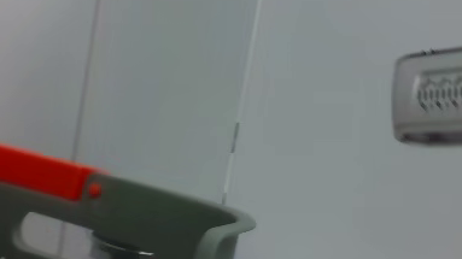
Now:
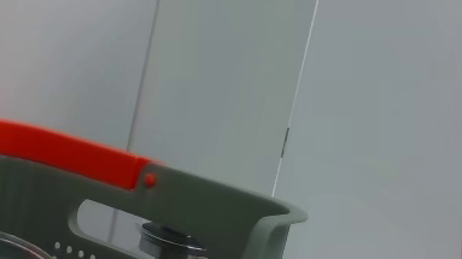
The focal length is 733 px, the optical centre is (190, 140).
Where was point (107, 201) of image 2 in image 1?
[53, 213]
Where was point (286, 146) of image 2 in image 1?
[235, 142]
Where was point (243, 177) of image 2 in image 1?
[193, 176]
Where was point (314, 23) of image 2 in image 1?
[258, 18]
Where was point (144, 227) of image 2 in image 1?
[93, 234]
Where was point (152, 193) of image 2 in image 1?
[98, 203]
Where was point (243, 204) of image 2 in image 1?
[191, 212]
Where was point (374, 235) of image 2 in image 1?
[325, 227]
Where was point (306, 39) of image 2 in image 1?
[251, 34]
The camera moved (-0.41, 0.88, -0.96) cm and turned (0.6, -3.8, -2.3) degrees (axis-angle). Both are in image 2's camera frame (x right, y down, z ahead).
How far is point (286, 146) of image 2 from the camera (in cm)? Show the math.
In image 1: (235, 142)
Lens distortion: small
Without the rotation = (235, 142) rotated by (-0.6, 3.8, 2.3) degrees = (284, 153)
Disparity in y = 153 − 146 = 7 px, too small to triangulate
Estimated depth ≈ 101.6 cm
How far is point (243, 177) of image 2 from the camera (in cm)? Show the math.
In image 1: (193, 176)
Lens distortion: small
Without the rotation = (193, 176) rotated by (-0.6, 3.8, 2.3) degrees = (240, 185)
Disparity in y = 185 − 177 = 8 px, too small to triangulate
Estimated depth ≈ 92.8 cm
